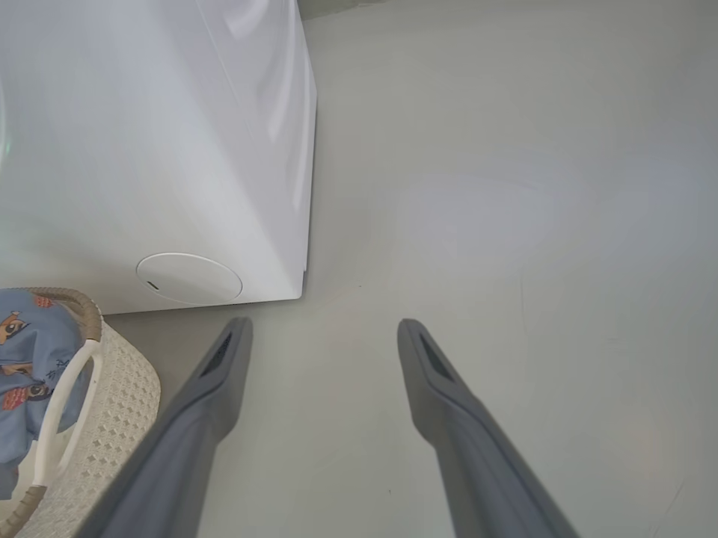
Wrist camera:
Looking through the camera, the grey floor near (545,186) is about 46cm away.
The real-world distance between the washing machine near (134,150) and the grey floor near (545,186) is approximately 43cm.
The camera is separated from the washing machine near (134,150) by 22cm.
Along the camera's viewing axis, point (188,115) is 20cm out.
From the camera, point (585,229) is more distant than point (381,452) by 9cm.
